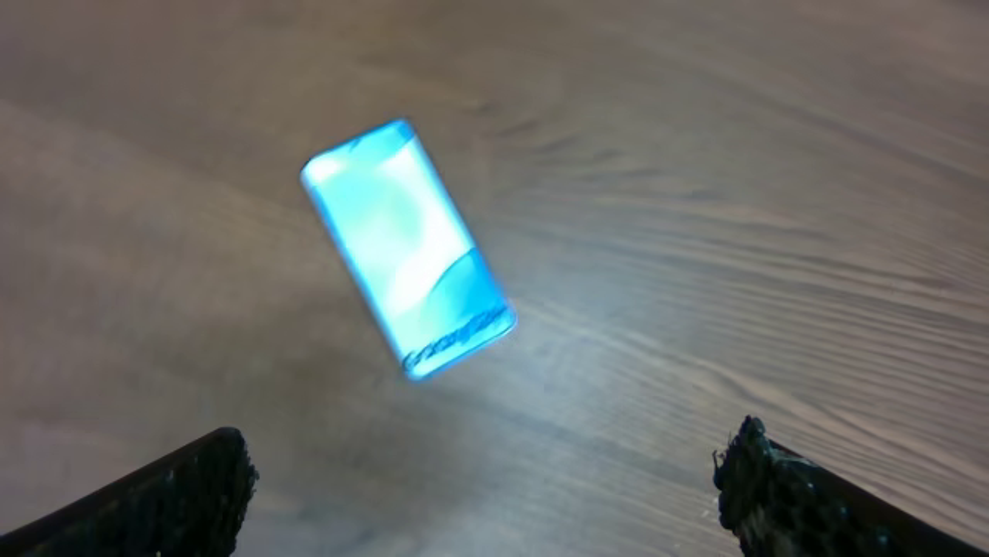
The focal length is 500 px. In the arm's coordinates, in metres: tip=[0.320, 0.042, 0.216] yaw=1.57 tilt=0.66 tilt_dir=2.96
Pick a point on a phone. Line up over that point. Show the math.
Phone: pixel (387, 209)
Where the gripper would land: (445, 400)
Gap right in the image ≈ -0.040 m
Gap up in the image ≈ 0.118 m
Image right, in the arm's axes = (cos(yaw), sin(yaw)) = (cos(1.57), sin(1.57)) = (0.001, 1.000)
Image up, in the arm's axes = (-sin(yaw), cos(yaw)) = (-1.000, 0.001)
Move = gap right × image right + gap up × image up = -0.040 × (0.001, 1.000) + 0.118 × (-1.000, 0.001) = (-0.118, -0.040) m
Target = tip + move = (0.320, 0.042) + (-0.118, -0.040) = (0.202, 0.002) m
Length of the move = √((-0.118)² + (-0.040)²) = 0.125 m
Already lined up (within 0.02 m)? 0.125 ≥ 0.02, so no
